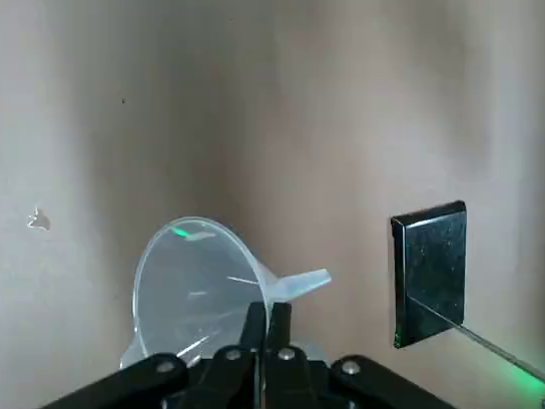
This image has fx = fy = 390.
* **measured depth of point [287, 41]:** 43 cm.
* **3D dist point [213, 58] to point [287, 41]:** 9 cm.
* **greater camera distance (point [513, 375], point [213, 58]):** Point [513, 375].
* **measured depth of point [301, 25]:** 44 cm.
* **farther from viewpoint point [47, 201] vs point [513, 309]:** Point [513, 309].
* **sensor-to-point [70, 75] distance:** 37 cm.
